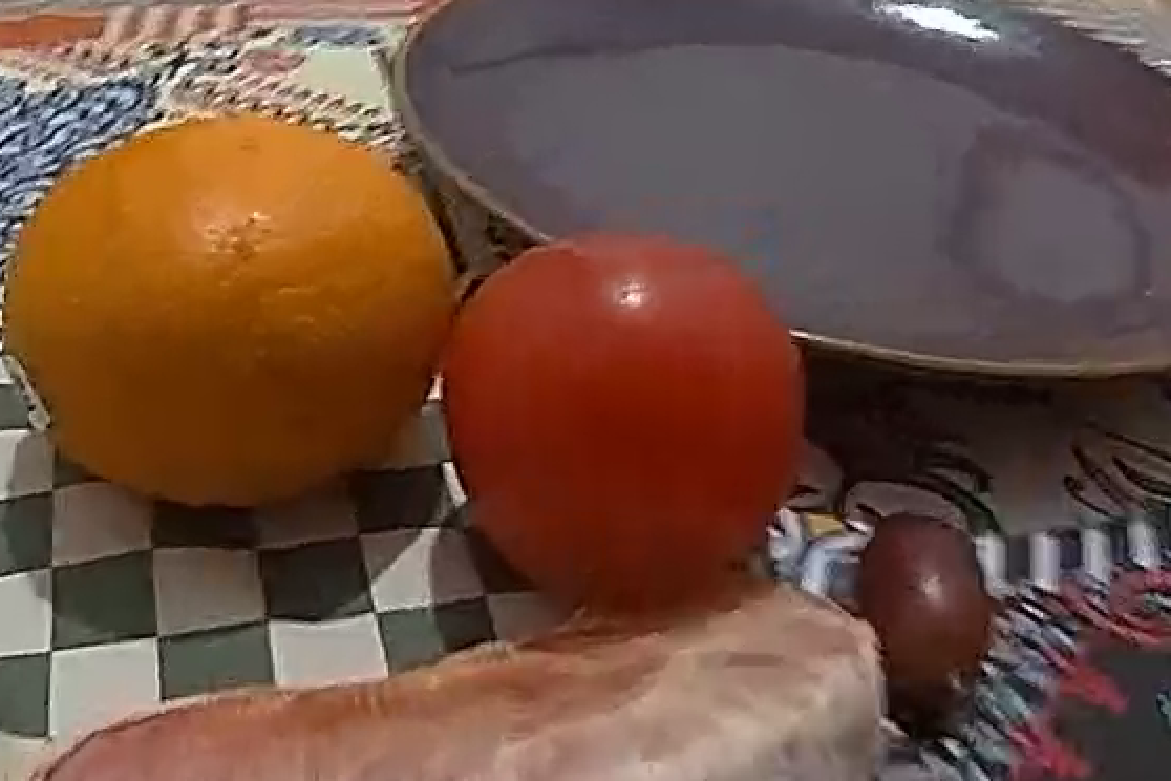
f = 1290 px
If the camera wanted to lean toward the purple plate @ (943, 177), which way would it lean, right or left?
Right
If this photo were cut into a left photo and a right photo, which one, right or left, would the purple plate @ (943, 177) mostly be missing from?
Left
